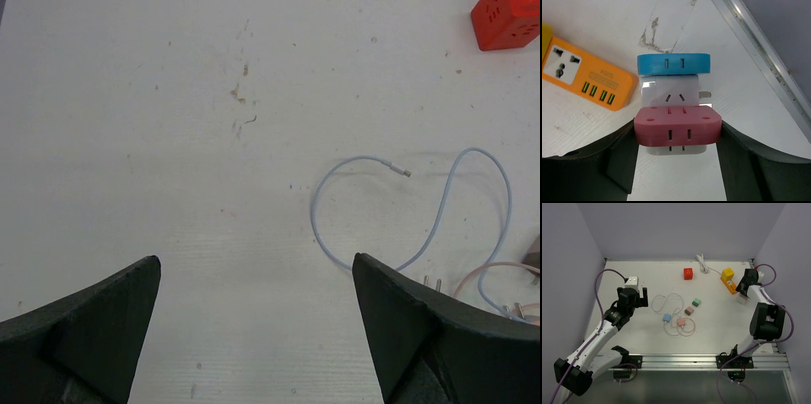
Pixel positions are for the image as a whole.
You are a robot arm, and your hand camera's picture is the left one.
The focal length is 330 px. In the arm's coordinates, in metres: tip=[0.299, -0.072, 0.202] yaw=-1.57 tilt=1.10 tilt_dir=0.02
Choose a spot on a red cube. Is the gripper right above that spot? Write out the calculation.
Red cube: pixel (506, 23)
Spot straight below the gripper: (270, 278)
Error right in the picture ≈ 0.256 m
Error up in the picture ≈ 0.269 m
Picture right, in the arm's axes = (cos(yaw), sin(yaw)) = (cos(-1.57), sin(-1.57)) = (0.001, -1.000)
Picture up, in the arm's axes = (-sin(yaw), cos(yaw)) = (1.000, 0.001)
Move = error right · picture right + error up · picture up = 0.256 · (0.001, -1.000) + 0.269 · (1.000, 0.001) = (0.269, -0.256) m
Target = tip + move = (0.299, -0.072) + (0.269, -0.256) = (0.568, -0.328) m
Length of the move = √(0.269² + (-0.256)²) = 0.371 m
Lined up (within 0.02 m)? 0.371 ≥ 0.02, so no
